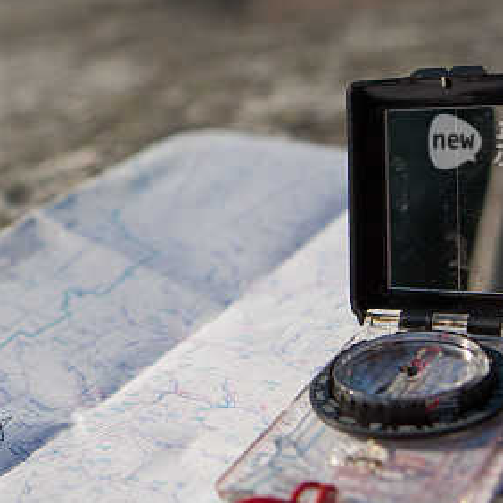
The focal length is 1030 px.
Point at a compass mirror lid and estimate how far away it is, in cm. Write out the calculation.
Location: (455, 198)
Edges: (441, 70), (470, 330)
Span in pixels = √((470 − 441)² + (330 − 70)²) = 262 px
Actual span ≈ 8.1 cm
Distance from the camera = focal length × actual span / span in pixels = 1030 × 8.1 / 262 = 31.8 cm
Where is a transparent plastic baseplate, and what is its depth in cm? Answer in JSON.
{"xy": [391, 462], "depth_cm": 26.5}
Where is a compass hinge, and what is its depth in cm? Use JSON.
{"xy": [452, 325], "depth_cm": 31.2}
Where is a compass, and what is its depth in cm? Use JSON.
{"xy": [412, 386], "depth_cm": 28.3}
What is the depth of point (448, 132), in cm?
32.0
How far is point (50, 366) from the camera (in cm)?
35.7
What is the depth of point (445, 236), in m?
0.320
